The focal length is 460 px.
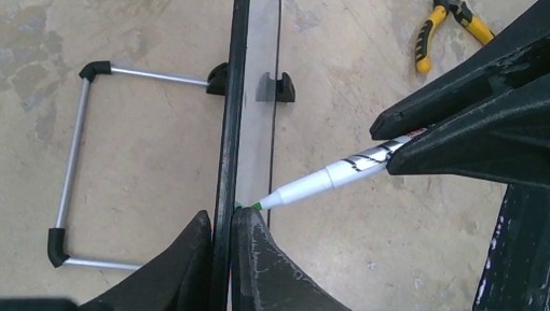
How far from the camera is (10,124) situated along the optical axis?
1.065ft

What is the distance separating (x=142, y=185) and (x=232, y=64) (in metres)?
0.214

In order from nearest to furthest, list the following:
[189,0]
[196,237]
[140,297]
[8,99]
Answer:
1. [140,297]
2. [196,237]
3. [8,99]
4. [189,0]

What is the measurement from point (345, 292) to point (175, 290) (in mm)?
306

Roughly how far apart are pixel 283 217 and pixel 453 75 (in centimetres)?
21.8

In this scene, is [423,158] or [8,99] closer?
[423,158]

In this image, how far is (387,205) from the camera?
15.80 inches

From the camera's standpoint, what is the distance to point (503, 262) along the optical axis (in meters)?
0.418

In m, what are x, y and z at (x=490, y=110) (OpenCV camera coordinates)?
(0.074, -0.016, 0.163)

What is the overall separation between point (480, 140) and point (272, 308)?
0.414 feet

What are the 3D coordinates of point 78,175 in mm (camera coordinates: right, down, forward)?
(-143, 15, 330)

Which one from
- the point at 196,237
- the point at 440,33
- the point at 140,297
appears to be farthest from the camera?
the point at 440,33

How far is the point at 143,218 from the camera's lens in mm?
336

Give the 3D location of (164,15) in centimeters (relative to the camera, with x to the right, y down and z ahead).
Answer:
(-9.5, -12.0, 38.8)

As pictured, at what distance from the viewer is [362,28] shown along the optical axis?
0.450 m

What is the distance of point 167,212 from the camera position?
1.124 feet

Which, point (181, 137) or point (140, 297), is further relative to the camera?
point (181, 137)

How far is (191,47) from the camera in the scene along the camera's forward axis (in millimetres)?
387

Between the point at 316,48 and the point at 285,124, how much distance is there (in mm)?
85

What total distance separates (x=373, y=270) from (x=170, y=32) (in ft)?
0.848

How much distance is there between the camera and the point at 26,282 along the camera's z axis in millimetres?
300

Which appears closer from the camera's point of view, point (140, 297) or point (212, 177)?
point (140, 297)

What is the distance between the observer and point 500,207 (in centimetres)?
43.9
